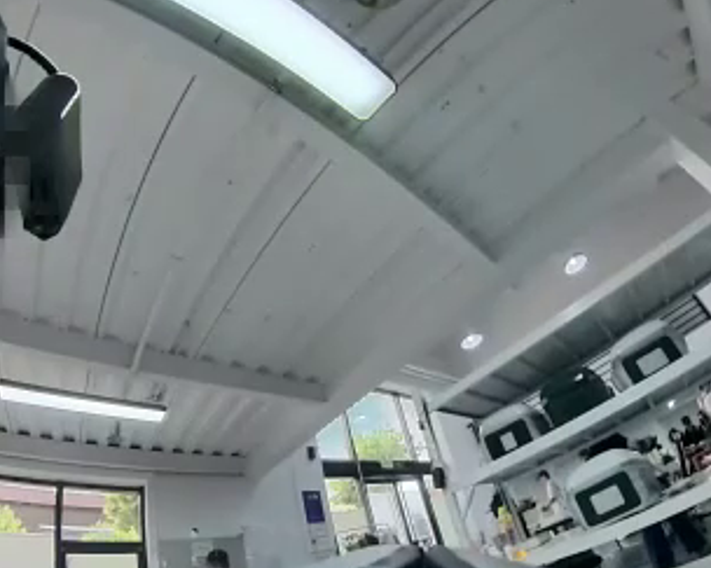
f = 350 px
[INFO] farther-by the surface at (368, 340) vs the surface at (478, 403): 121 cm
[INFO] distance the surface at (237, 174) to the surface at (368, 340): 173 cm
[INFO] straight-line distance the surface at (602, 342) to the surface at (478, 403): 78 cm
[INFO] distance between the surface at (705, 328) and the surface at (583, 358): 674 cm
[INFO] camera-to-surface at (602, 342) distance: 159 cm
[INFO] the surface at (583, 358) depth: 168 cm
